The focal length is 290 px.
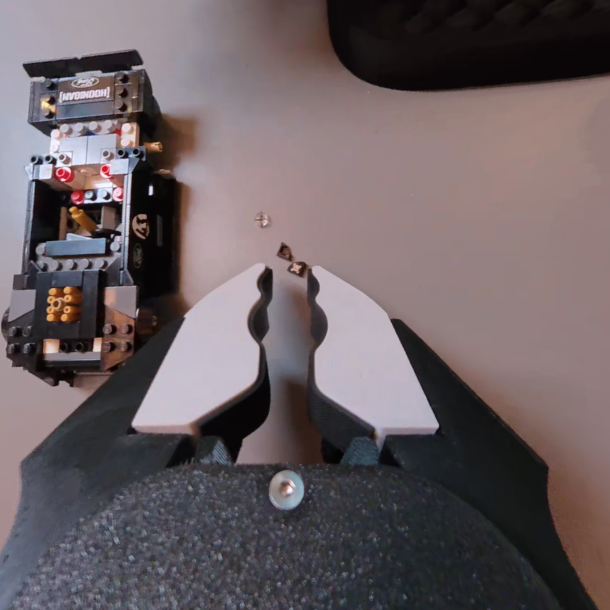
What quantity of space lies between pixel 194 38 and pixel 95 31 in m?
0.068

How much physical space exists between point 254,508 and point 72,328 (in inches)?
5.13

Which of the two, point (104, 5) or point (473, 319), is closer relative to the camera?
point (473, 319)

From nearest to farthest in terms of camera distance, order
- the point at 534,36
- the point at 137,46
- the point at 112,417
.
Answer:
the point at 112,417
the point at 534,36
the point at 137,46

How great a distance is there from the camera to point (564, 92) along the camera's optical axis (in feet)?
0.502

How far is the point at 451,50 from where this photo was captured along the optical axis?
0.459 feet

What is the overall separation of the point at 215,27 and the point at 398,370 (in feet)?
0.731

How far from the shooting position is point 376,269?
0.154 metres

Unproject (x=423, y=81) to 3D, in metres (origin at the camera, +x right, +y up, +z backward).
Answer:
(0.063, 0.120, -0.152)

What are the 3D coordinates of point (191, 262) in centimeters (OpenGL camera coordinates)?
(-6.4, 2.5, -16.0)

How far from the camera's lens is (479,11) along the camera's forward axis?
0.451ft

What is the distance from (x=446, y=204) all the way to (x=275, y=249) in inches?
3.69

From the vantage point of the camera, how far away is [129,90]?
13.9 cm

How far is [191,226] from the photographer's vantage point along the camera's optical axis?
0.161 meters

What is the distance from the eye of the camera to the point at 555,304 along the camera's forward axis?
0.486ft

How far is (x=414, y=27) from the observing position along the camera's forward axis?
14.0 centimetres

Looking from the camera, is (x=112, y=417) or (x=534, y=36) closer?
(x=112, y=417)

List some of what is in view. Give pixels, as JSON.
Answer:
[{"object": "small clear round stud", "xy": [263, 219]}]
